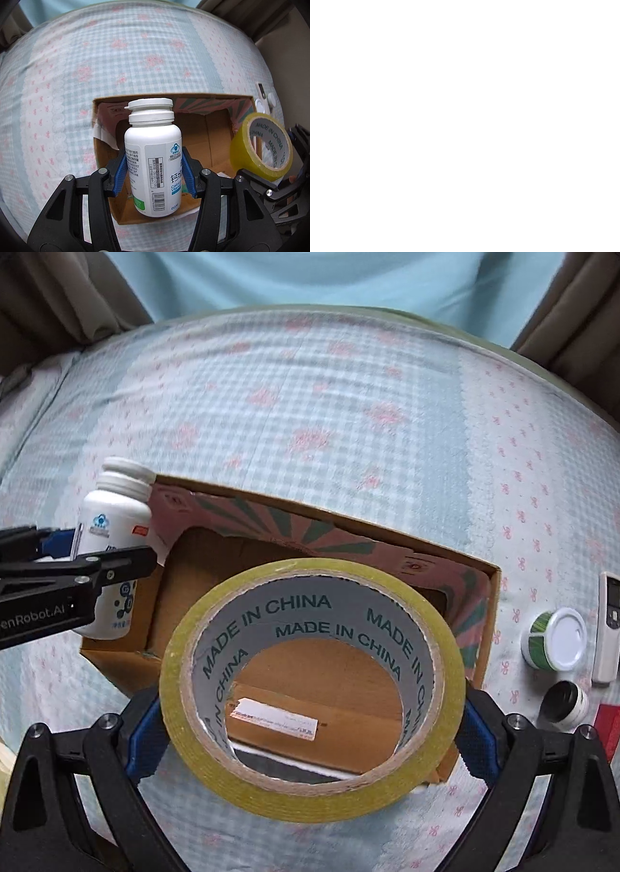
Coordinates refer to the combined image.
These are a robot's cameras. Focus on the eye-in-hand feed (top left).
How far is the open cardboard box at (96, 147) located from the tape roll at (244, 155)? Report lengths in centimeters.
Roughly 16.5 centimeters.

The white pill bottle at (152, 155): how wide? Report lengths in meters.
Roughly 0.041 meters.

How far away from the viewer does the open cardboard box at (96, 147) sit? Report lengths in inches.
Roughly 4.9 inches.

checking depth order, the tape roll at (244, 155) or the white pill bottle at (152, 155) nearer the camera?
The white pill bottle.

